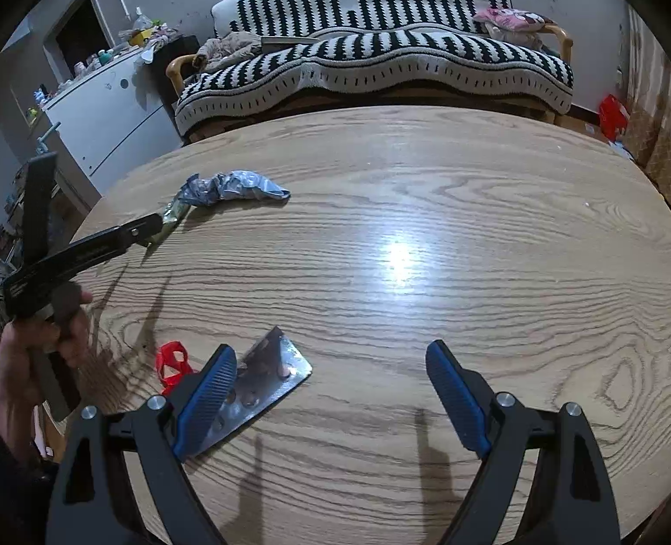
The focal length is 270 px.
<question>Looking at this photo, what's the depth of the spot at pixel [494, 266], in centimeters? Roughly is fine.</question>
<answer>Approx. 17 centimeters.</answer>
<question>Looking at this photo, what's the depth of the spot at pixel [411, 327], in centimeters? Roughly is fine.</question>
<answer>Approx. 16 centimeters.</answer>
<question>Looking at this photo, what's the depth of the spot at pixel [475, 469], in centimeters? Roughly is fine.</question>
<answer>Approx. 10 centimeters.</answer>
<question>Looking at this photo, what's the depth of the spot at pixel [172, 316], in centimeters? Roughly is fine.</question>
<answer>Approx. 20 centimeters.</answer>
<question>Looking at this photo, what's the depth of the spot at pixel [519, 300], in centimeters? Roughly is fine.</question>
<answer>Approx. 15 centimeters.</answer>
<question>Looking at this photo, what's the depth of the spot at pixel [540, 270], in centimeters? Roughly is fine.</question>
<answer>Approx. 16 centimeters.</answer>
